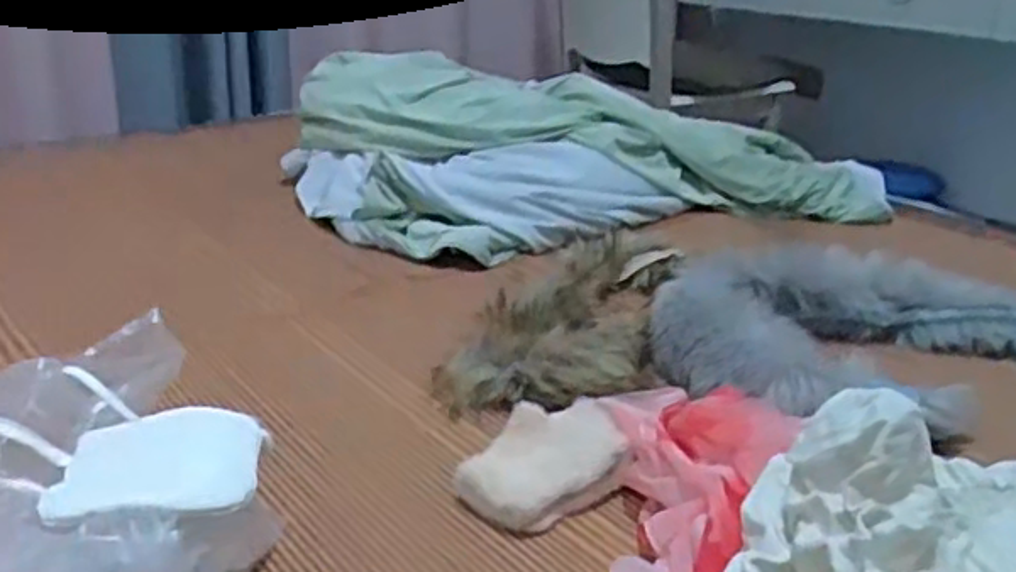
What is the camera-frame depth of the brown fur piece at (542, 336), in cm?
101.5
